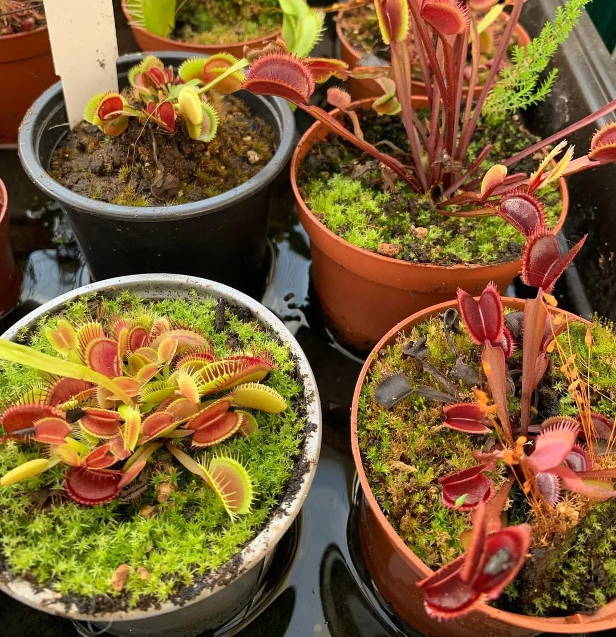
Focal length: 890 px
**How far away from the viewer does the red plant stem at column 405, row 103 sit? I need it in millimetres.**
Roughly 309 millimetres

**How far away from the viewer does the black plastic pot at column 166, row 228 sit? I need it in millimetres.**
Roughly 297 millimetres

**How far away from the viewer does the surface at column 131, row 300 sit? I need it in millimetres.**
Roughly 283 millimetres

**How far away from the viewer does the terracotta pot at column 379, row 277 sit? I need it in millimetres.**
Roughly 297 millimetres

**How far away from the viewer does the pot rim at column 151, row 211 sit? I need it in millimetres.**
Roughly 289 millimetres

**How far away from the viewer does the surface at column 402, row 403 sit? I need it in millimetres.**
Roughly 265 millimetres

